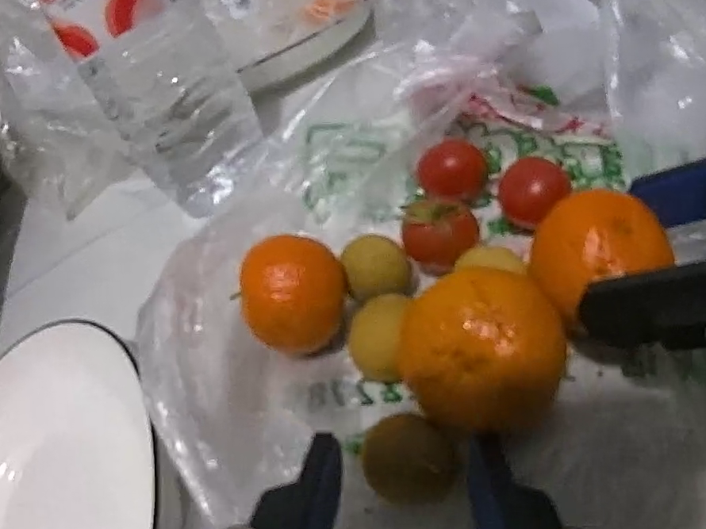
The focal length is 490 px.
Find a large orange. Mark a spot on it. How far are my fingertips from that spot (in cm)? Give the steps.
Where the fingertips would meet: pixel (399, 456), depth ≈ 13.1 cm
Large orange: pixel (481, 358), depth ≈ 11.4 cm
Forward = object depth − fingertip depth = 11.4 − 13.1 = -1.7 cm
Right of the fingertips ≈ 1.9 cm
Down from the fingertips ≈ -2.8 cm
Total distance = √(forward² + right² + down²) = √((-1.7)² + 1.9² + (-2.8)²) = 3.8 cm
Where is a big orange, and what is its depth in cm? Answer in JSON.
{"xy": [600, 233], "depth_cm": 12.1}
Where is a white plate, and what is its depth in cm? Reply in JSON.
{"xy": [45, 469], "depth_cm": 16.5}
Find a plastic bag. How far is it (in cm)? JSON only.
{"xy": [702, 65], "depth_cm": 17.4}
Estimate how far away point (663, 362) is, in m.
0.136
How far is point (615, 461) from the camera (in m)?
0.124
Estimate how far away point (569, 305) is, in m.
0.127
